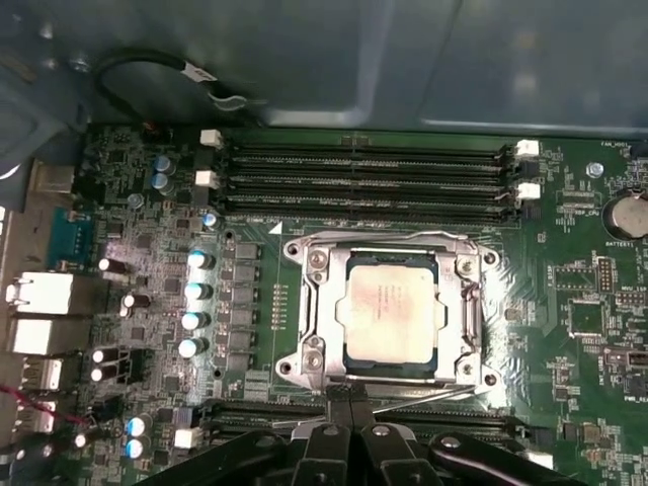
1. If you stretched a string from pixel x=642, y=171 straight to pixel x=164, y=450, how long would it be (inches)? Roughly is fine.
About 10 inches
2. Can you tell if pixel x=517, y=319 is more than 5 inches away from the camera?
Yes
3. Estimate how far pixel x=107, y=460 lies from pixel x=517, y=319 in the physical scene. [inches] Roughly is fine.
About 8 inches
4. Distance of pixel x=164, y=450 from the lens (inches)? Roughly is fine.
About 7 inches
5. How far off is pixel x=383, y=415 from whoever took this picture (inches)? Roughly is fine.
About 7 inches
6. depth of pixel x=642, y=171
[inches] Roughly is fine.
About 8 inches
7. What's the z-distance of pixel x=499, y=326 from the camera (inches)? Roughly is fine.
About 7 inches
